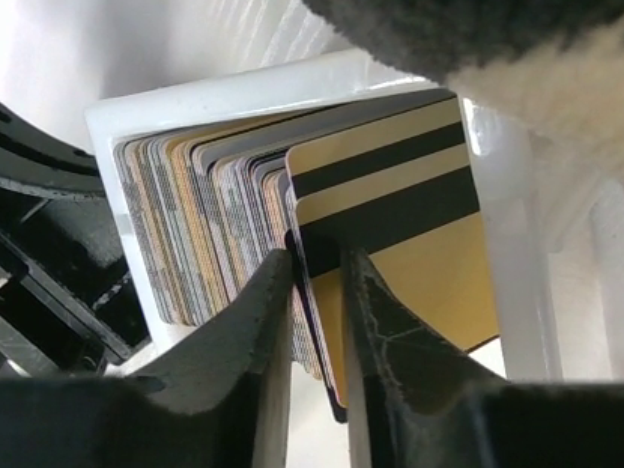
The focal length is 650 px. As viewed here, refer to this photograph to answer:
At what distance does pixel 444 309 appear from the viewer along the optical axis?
0.156 m

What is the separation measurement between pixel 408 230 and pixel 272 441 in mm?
74

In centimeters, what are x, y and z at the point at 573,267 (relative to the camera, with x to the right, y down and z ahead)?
(7.9, 1.0, 19.7)

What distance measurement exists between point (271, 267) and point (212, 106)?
5.0 cm

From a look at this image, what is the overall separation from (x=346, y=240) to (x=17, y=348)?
5.24 inches

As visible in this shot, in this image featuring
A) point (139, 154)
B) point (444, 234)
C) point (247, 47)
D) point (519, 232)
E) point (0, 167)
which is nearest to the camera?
point (519, 232)

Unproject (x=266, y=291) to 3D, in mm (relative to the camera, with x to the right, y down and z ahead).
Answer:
(-8, 10, 114)

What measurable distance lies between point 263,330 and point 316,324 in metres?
0.054

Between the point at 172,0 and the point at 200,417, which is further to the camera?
the point at 172,0

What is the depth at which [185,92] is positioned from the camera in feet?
0.529

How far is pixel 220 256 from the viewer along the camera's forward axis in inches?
6.78

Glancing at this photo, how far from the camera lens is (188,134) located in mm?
167

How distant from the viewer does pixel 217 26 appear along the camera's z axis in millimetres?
239

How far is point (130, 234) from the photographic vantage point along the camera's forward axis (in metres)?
0.189

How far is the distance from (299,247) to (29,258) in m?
0.117

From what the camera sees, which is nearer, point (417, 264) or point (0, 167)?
point (417, 264)

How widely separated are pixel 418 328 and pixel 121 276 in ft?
0.532

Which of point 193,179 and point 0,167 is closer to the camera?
point 193,179

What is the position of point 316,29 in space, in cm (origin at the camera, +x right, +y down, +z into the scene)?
(0.2, -6.9, 21.6)

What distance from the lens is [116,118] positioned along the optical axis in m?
0.176

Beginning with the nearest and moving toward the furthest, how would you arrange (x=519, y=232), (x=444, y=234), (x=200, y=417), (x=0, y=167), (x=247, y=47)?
(x=200, y=417) → (x=519, y=232) → (x=444, y=234) → (x=0, y=167) → (x=247, y=47)

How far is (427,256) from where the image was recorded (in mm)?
155

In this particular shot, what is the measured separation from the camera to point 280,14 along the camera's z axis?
22.2 centimetres
